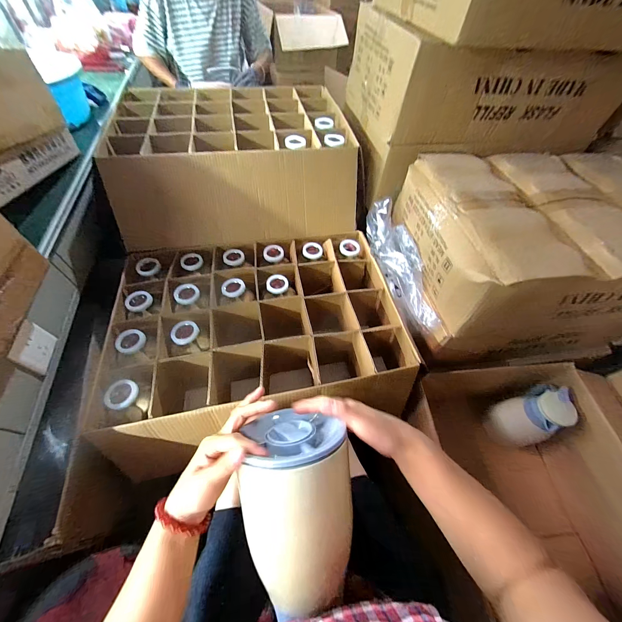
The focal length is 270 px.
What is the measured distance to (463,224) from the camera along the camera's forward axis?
591mm

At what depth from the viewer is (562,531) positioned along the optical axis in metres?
0.839

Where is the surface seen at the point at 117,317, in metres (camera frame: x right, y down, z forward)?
(-0.436, 0.014, 0.618)

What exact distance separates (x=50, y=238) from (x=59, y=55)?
1048 millimetres

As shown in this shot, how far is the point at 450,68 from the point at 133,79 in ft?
3.956

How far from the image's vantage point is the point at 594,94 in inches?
27.96

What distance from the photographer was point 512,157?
0.772 meters

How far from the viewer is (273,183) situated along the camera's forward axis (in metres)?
0.742

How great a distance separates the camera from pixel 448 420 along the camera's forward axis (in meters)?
0.965

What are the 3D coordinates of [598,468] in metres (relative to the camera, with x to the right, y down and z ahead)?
(0.772, 0.422, 0.739)

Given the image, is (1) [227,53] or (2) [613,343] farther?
(1) [227,53]

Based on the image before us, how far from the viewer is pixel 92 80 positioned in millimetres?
1075

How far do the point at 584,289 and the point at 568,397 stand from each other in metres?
0.403

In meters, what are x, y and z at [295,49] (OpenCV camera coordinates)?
(-0.096, -1.648, 1.729)

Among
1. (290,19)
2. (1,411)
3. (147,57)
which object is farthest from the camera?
(290,19)

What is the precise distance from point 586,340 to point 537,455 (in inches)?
17.55

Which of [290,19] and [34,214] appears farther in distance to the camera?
[290,19]

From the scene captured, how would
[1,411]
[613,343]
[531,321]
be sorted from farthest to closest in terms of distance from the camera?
[613,343]
[531,321]
[1,411]

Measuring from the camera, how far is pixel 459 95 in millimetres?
665

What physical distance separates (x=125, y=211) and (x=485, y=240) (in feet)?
2.694

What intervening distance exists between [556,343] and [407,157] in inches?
28.03

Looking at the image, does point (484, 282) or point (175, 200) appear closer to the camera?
point (484, 282)

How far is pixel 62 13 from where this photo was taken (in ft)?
3.737
